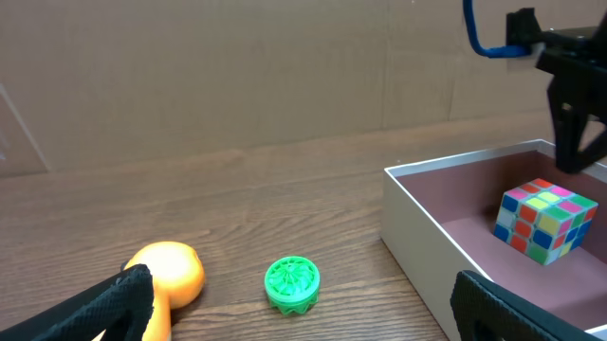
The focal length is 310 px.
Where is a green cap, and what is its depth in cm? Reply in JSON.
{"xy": [291, 275], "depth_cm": 28.5}
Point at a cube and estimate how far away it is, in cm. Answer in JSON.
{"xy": [546, 214], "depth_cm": 28.1}
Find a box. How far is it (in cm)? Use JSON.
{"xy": [443, 192], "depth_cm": 33.8}
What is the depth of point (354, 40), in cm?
53.3
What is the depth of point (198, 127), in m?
0.568
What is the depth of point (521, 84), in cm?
62.5
